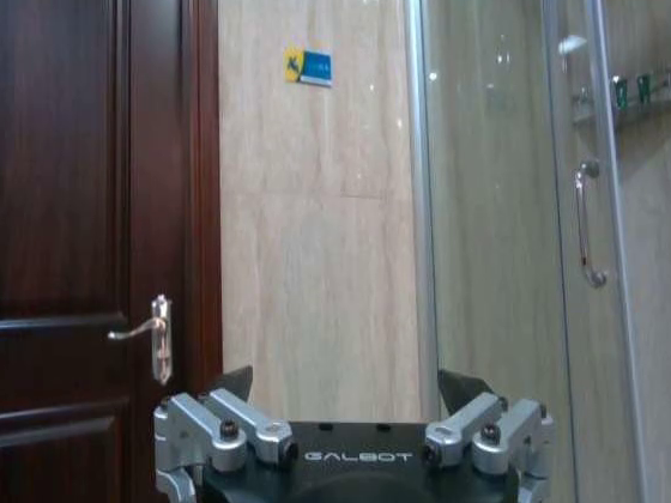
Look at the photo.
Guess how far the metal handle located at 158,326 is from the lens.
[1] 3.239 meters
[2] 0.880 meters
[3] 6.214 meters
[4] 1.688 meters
2
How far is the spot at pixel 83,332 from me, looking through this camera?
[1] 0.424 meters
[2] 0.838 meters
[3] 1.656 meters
2
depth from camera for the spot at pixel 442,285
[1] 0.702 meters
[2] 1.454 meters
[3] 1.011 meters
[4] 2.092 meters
3
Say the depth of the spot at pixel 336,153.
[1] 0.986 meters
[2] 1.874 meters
1
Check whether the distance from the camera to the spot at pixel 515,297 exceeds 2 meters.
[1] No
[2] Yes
1
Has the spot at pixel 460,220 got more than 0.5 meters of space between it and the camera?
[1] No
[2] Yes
2
